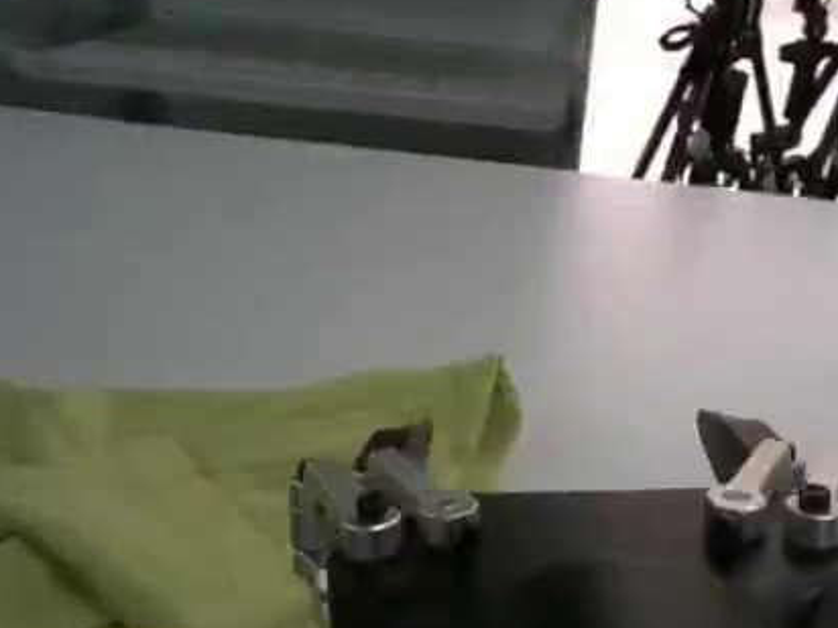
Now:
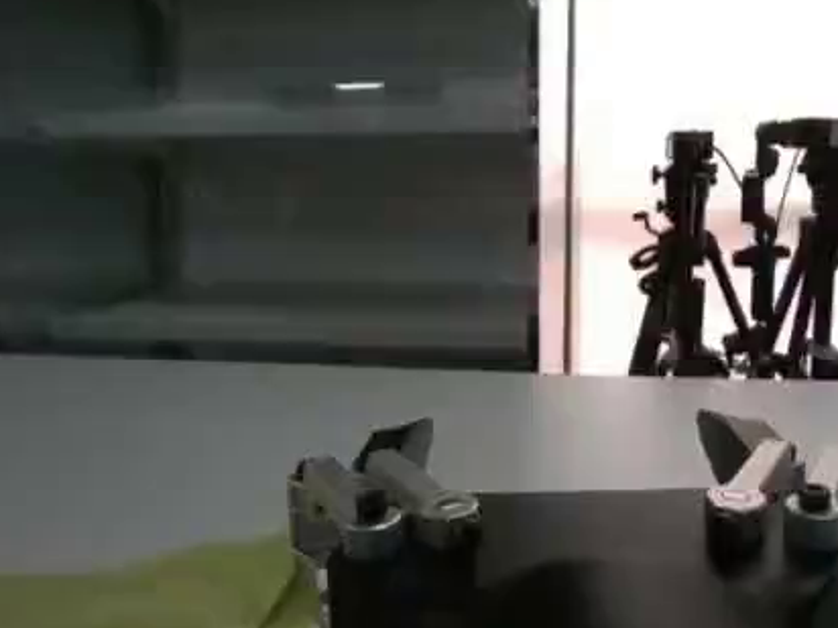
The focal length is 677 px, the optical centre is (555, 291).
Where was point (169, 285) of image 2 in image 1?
[141, 19]
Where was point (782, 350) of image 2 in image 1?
[805, 153]
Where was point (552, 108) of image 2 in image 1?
out of view
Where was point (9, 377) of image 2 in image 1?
[28, 136]
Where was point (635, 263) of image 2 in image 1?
[664, 44]
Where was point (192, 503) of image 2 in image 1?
[315, 309]
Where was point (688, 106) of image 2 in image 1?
out of view
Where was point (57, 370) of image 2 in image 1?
[81, 132]
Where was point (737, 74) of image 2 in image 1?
out of view
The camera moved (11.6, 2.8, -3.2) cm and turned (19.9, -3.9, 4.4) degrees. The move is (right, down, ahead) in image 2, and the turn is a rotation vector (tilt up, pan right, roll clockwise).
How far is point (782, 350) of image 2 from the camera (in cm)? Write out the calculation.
Same point in image 1: (805, 153)
Lens distortion: small
With the camera's turn undone = (805, 153) rotated by (-19.9, 3.9, -4.4) degrees = (852, 369)
Disparity in x = 852 - 782 = 70 px
Pixels from centre = 852 - 555 = 297 px
Depth = (focal length × move right - pixels from centre × move ahead) / disparity = (677 × 11.6 - 297 × (-3.2)) / 70 = (7853.2 - (-950.4)) / 70 = 8803.6 / 70 = 125.8 cm
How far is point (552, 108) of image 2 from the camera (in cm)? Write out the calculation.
Same point in image 1: out of view, so can't triangulate
Estimated depth ≈ 102.9 cm
